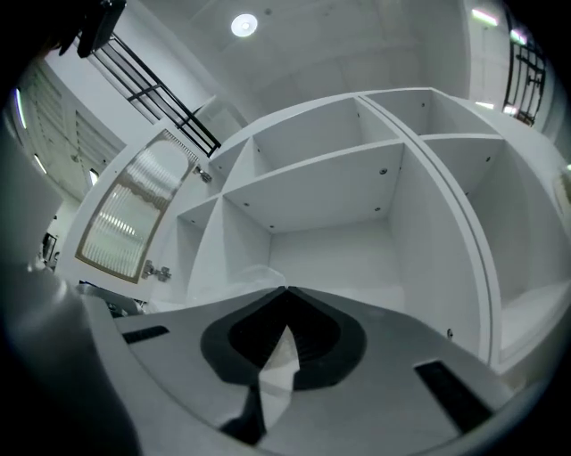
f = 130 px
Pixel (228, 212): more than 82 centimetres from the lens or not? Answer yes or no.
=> no
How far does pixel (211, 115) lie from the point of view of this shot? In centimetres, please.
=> Somewhere near 308.1 centimetres.
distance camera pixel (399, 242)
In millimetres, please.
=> Around 270 millimetres.
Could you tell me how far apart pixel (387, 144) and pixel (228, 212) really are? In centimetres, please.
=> Straight line: 36.6 centimetres.
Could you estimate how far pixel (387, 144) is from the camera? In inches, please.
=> I'd estimate 6.8 inches.
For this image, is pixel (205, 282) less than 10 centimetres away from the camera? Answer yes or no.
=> no
